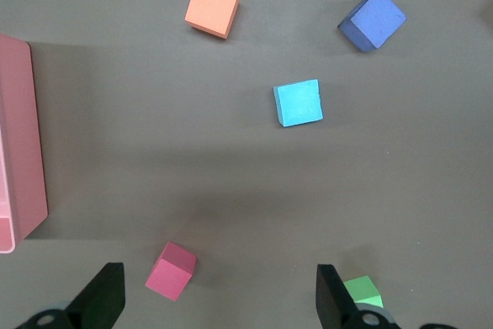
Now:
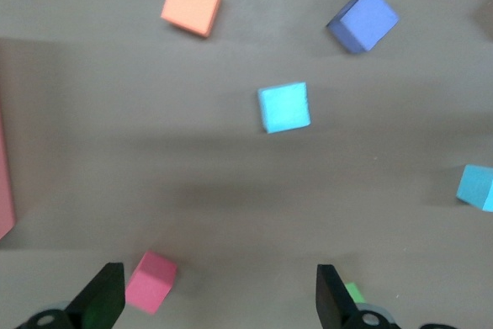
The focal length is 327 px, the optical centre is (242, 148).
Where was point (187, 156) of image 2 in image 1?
[206, 150]
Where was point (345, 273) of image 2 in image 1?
[358, 265]
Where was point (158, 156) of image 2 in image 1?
[180, 151]
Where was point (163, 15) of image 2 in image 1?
[186, 19]
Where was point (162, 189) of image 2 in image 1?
[183, 182]
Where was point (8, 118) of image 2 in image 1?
[45, 116]
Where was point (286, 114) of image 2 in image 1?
[300, 109]
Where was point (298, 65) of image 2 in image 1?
[311, 64]
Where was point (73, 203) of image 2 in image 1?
[101, 195]
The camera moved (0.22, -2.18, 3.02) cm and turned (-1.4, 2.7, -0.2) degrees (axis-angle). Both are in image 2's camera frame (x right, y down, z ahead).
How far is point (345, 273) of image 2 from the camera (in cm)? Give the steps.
Same point in image 1: (358, 265)
Lens distortion: small
With the camera's turn undone = (358, 265) rotated by (1.4, -2.7, 0.2) degrees = (340, 255)
Disparity in y = 255 − 273 = -18 px
Pixels from centre = 255 − 148 = 107 px
Depth = (focal length × move down − pixels from centre × move ahead) ÷ disparity = (327 × (-2.18) − 107 × 3.02) ÷ (-18) = (-712.86 − 323.14) ÷ (-18) = -1036 ÷ (-18) = 57.6 cm
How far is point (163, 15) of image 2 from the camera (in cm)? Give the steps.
Same point in image 1: (186, 19)
Lens distortion: small
With the camera's turn undone = (186, 19) rotated by (1.4, -2.7, 0.2) degrees = (170, 8)
Disparity in x = 170 − 163 = 7 px, too small to triangulate
Estimated depth ≈ 41.3 cm
